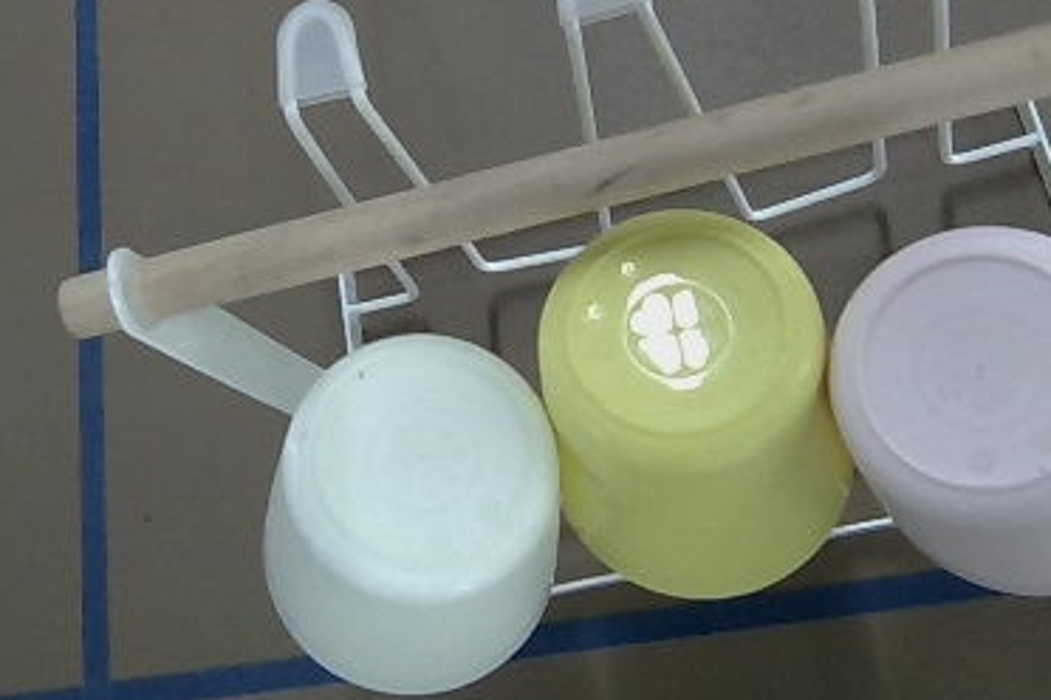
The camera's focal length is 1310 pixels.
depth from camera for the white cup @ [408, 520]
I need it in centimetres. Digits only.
26.0
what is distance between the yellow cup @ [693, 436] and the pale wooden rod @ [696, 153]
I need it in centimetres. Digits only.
5.4
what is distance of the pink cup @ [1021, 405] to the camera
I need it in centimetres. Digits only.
23.4
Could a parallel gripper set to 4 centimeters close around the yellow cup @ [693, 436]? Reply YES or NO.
NO.
